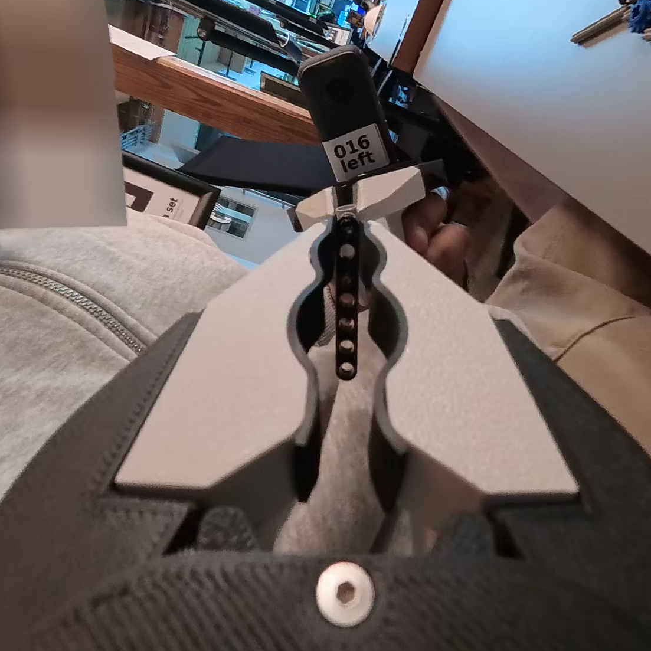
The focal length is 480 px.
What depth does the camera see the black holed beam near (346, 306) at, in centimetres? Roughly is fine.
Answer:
14 centimetres
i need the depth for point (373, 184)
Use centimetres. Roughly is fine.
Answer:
19 centimetres
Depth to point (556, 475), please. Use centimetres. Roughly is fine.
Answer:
7 centimetres
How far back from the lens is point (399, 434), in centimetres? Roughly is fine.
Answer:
7 centimetres
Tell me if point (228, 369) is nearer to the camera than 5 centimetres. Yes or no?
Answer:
no
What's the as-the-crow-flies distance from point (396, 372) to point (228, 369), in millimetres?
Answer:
29 millimetres
